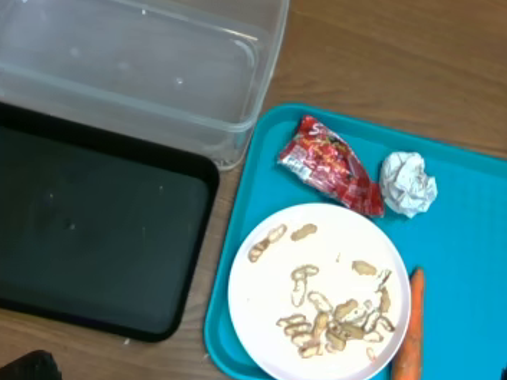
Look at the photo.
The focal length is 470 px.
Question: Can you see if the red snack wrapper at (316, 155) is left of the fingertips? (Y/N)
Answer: N.

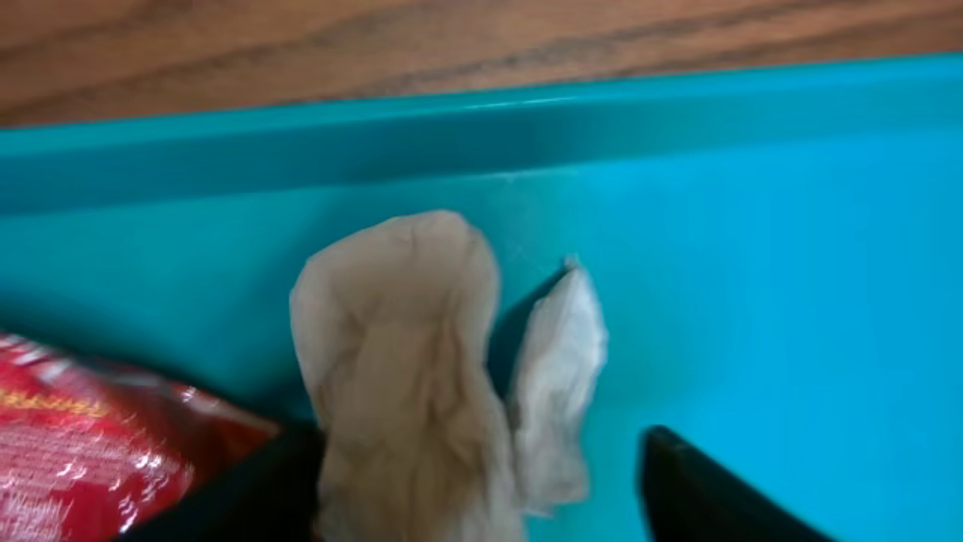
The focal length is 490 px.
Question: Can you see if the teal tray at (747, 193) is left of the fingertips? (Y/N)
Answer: N.

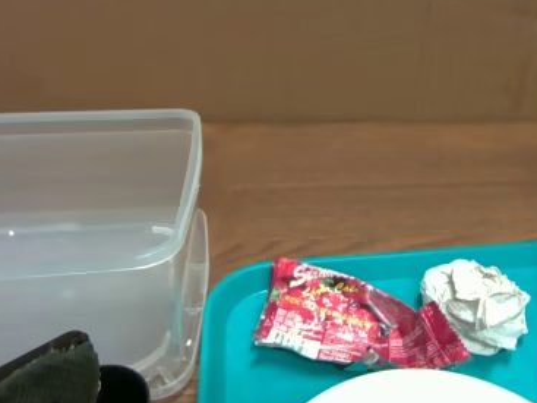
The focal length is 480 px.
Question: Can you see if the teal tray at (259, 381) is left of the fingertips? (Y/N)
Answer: Y.

